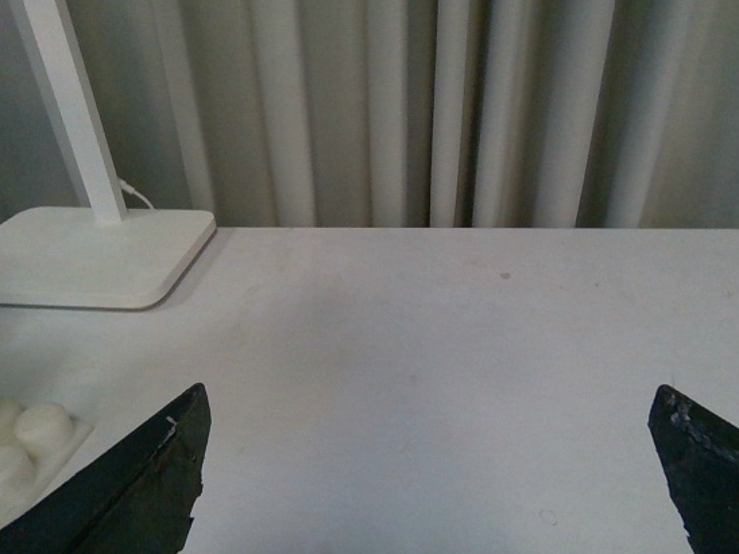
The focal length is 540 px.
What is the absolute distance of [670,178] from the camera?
0.563 meters

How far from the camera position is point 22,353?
15.96 inches

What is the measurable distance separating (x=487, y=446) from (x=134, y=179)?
50.8 cm

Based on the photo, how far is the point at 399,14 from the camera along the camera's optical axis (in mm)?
486

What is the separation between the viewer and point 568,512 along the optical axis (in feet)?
0.889

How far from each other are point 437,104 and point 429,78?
28 mm

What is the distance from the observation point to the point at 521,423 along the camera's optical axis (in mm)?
325

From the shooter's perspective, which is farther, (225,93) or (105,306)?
(225,93)

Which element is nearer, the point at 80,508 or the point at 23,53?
the point at 80,508

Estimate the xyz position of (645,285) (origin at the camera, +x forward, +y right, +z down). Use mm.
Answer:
(457, 237, 7)

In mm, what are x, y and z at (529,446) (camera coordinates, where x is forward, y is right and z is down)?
(309, 93, 99)

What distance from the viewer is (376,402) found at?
347 mm

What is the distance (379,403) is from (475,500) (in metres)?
0.089

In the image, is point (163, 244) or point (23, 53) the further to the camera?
point (23, 53)

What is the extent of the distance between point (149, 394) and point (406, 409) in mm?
173

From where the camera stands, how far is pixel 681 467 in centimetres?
9.0

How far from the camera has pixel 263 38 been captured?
51.6cm

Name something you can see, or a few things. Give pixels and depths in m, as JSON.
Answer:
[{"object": "upright pole", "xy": [58, 69], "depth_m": 0.464}, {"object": "flat white slab", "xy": [78, 255], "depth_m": 0.503}]
